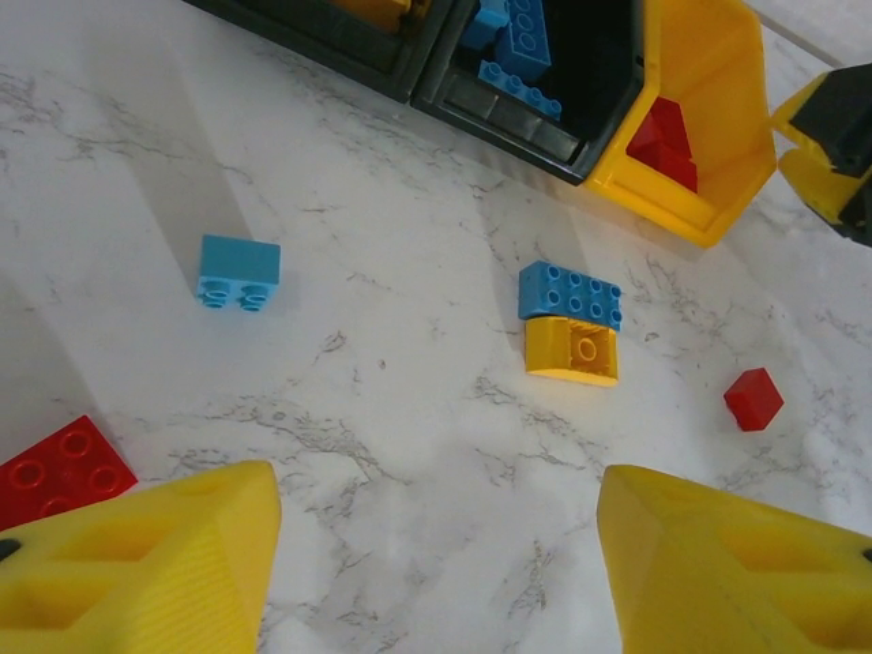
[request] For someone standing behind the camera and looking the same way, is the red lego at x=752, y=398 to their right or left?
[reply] right
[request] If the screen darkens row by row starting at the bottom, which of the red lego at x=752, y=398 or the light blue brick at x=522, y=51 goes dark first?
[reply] the red lego
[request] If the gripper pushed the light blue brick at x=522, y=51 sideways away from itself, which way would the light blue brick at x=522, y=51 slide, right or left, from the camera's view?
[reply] right
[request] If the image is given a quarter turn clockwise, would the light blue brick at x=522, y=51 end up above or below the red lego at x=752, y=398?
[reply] above
